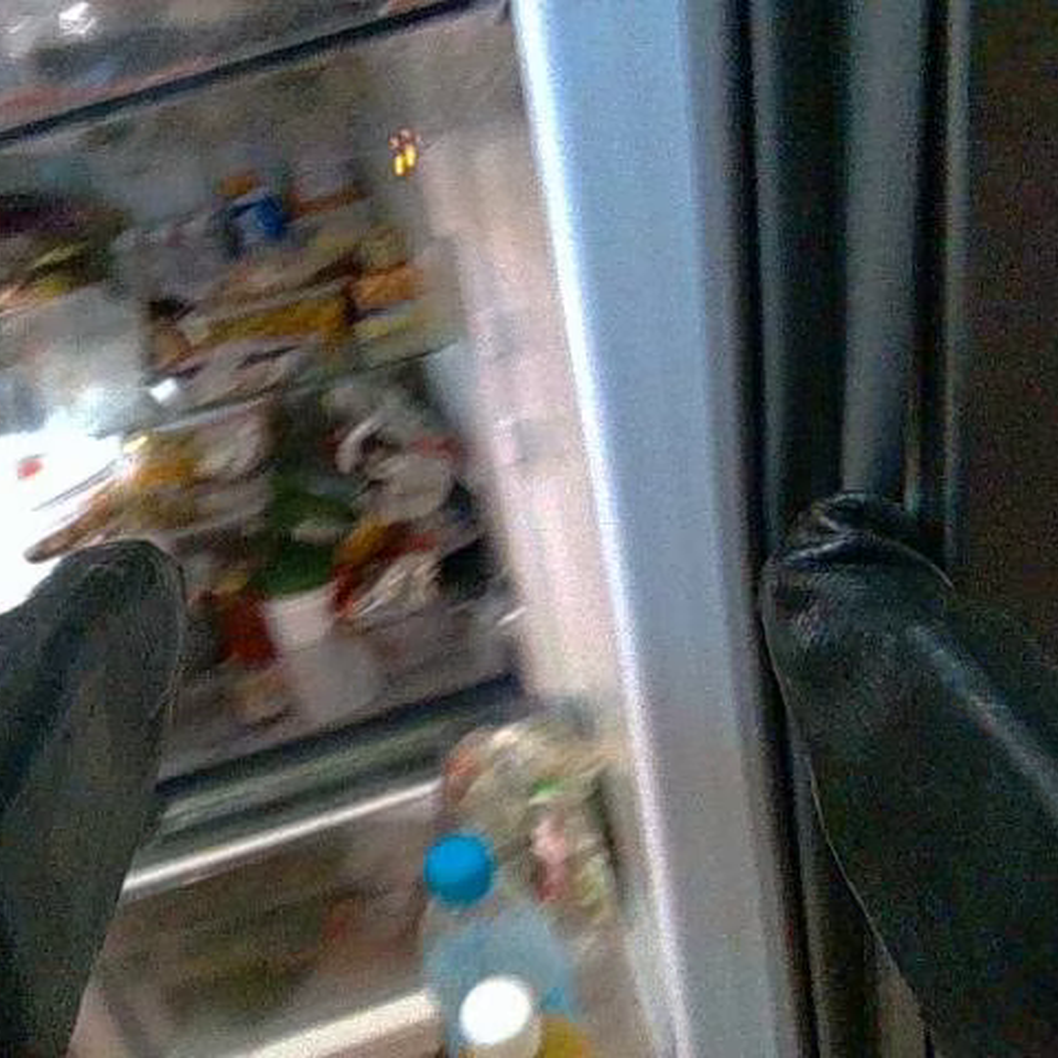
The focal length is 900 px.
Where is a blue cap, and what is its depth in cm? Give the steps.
Position in the image: (459, 869)
Edge pixels: (459, 834), (459, 904)
Span in pixels = 904 - 834 = 70 px
Physical span ≈ 3.0 cm
Depth = focal length * physical span / span in pixels = 900 * 3.0 / 70 = 38.6 cm
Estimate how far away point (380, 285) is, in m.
0.83
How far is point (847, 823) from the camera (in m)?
0.09
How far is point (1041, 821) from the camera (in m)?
0.06
